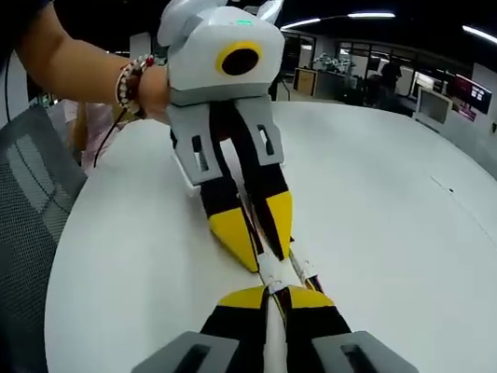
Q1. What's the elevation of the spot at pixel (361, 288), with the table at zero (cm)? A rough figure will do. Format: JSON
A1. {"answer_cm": 0}

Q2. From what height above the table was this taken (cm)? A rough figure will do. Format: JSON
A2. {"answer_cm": 13}

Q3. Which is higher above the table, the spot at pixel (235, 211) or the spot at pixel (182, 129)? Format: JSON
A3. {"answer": "spot at pixel (182, 129)"}

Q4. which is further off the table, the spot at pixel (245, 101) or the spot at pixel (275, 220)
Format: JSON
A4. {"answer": "spot at pixel (245, 101)"}

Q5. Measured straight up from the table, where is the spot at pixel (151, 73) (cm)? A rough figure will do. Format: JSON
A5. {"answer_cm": 13}

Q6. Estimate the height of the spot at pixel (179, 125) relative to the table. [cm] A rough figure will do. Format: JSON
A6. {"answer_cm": 9}

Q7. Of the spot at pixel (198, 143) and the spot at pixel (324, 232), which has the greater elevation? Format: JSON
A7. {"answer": "spot at pixel (198, 143)"}

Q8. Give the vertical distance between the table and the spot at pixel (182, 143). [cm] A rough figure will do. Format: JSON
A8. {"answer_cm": 8}

